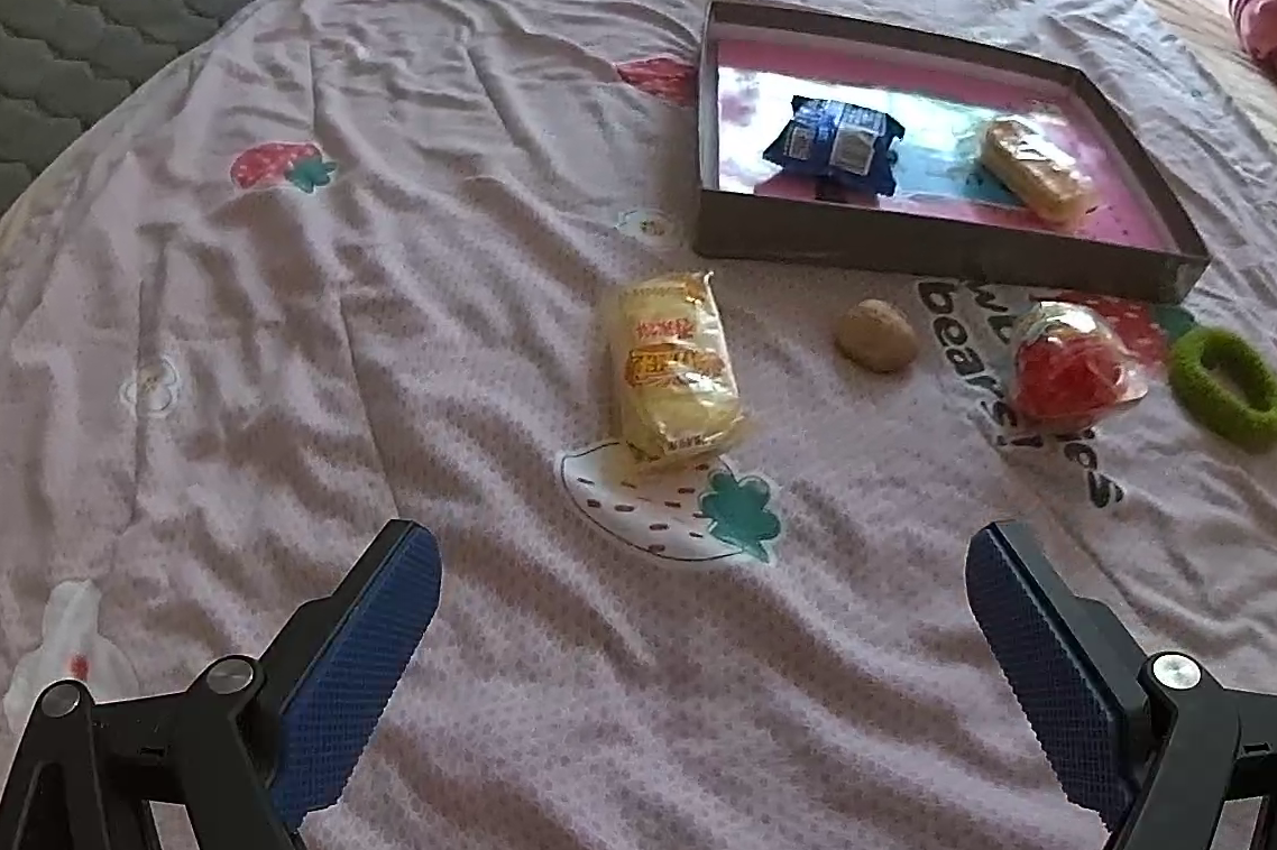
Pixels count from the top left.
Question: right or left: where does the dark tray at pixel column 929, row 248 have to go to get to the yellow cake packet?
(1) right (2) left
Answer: (2) left

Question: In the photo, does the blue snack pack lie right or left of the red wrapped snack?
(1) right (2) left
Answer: (2) left

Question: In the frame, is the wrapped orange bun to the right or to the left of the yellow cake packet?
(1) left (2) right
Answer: (2) right

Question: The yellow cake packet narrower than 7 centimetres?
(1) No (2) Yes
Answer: (2) Yes

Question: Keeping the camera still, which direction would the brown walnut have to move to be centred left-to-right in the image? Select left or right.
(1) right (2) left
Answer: (2) left

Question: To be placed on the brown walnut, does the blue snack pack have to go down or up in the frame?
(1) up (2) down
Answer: (2) down

